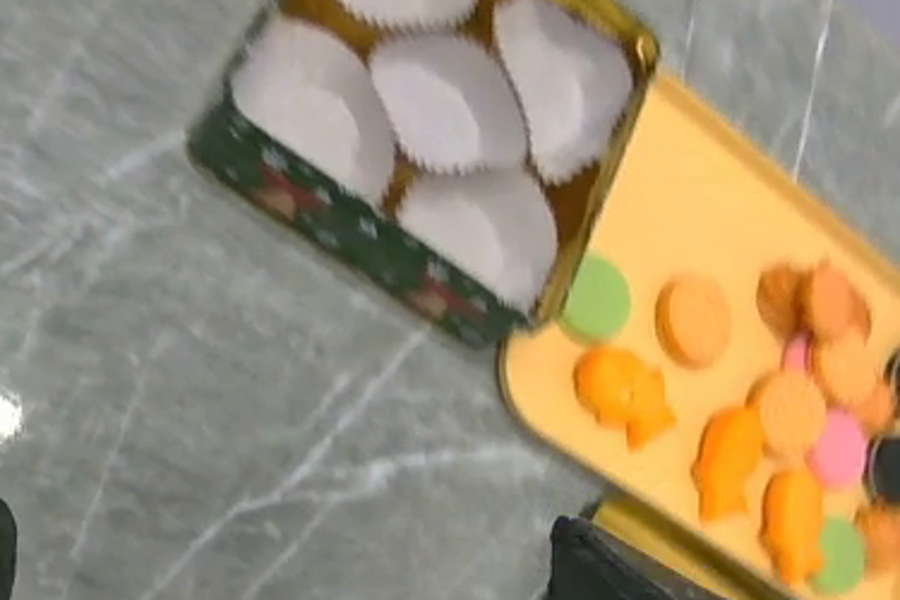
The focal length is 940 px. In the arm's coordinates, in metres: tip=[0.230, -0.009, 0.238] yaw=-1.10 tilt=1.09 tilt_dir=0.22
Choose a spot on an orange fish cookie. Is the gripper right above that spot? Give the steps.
Orange fish cookie: at (620, 390)
Where the gripper would land: (41, 548)
Gap right in the picture ~ 0.268 m
Gap up in the picture ~ 0.084 m
Picture right, in the arm's axes = (cos(yaw), sin(yaw)) = (cos(-1.10), sin(-1.10)) = (0.454, -0.891)
Picture up, in the arm's axes = (-sin(yaw), cos(yaw)) = (0.891, 0.454)
Move = gap right * picture right + gap up * picture up = 0.268 * (0.454, -0.891) + 0.084 * (0.891, 0.454) = (0.197, -0.201) m
Goal = tip + move = (0.230, -0.009) + (0.197, -0.201) = (0.427, -0.210) m
Distance to move = sqrt(0.197**2 + (-0.201)**2) = 0.281 m
Lined up (within 0.02 m)? 0.281 >= 0.02, so no
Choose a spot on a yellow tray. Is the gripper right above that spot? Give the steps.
Yellow tray: at (699, 200)
Where the gripper would land: (41, 548)
Gap right in the picture ~ 0.340 m
Gap up in the picture ~ 0.198 m
Picture right, in the arm's axes = (cos(yaw), sin(yaw)) = (cos(-1.10), sin(-1.10)) = (0.454, -0.891)
Picture up, in the arm's axes = (-sin(yaw), cos(yaw)) = (0.891, 0.454)
Move = gap right * picture right + gap up * picture up = 0.340 * (0.454, -0.891) + 0.198 * (0.891, 0.454) = (0.331, -0.213) m
Goal = tip + move = (0.230, -0.009) + (0.331, -0.213) = (0.561, -0.222) m
Distance to move = sqrt(0.331**2 + (-0.213)**2) = 0.394 m
Lined up (within 0.02 m)? 0.394 >= 0.02, so no
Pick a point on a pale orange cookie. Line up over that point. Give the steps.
Pale orange cookie: at (690, 308)
Where the gripper would land: (41, 548)
Gap right in the picture ~ 0.320 m
Gap up in the picture ~ 0.132 m
Picture right, in the arm's axes = (cos(yaw), sin(yaw)) = (cos(-1.10), sin(-1.10)) = (0.454, -0.891)
Picture up, in the arm's axes = (-sin(yaw), cos(yaw)) = (0.891, 0.454)
Move = gap right * picture right + gap up * picture up = 0.320 * (0.454, -0.891) + 0.132 * (0.891, 0.454) = (0.263, -0.225) m
Goal = tip + move = (0.230, -0.009) + (0.263, -0.225) = (0.493, -0.234) m
Distance to move = sqrt(0.263**2 + (-0.225)**2) = 0.346 m
Already lined up (within 0.02 m)? 0.346 >= 0.02, so no
